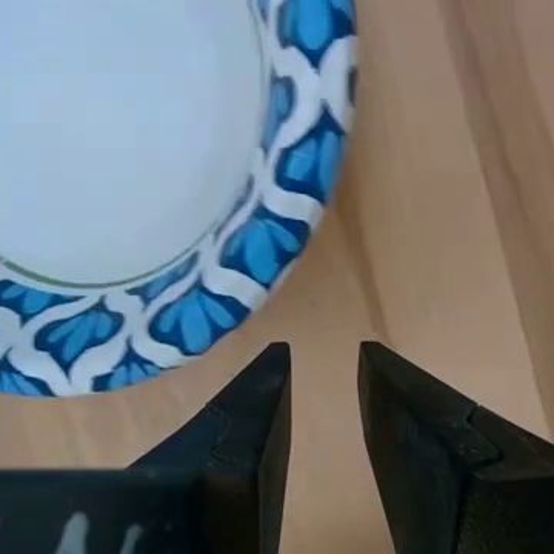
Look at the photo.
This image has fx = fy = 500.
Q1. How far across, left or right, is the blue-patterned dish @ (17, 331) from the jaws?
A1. My estimate is 0.093 metres left.

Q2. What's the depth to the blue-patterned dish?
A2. About 0.153 metres.

